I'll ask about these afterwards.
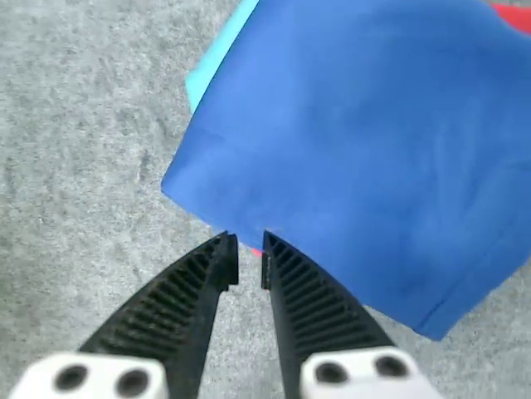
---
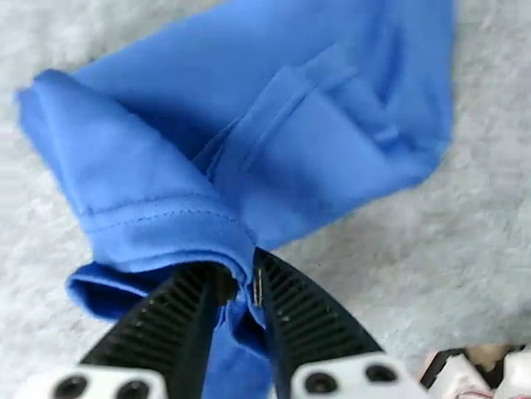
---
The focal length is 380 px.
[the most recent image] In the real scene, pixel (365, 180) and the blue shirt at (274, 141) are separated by 0.056 metres, point to point.
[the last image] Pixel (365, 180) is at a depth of 0.211 metres.
